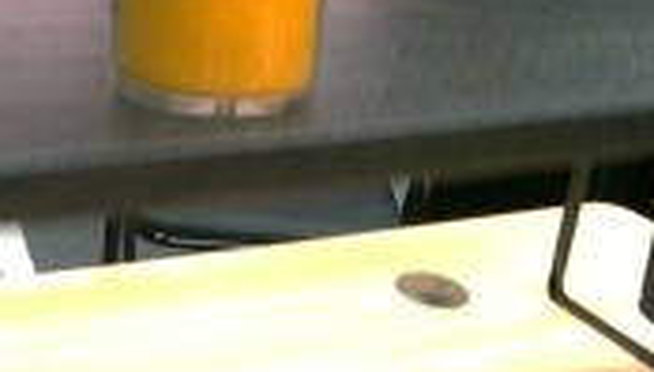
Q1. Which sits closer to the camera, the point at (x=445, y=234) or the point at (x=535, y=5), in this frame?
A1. The point at (x=535, y=5)

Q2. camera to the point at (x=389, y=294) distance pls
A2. 564 mm

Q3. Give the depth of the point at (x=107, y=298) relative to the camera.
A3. 506 mm

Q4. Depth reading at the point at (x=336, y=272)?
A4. 581 mm

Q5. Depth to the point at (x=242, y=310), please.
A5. 519 mm

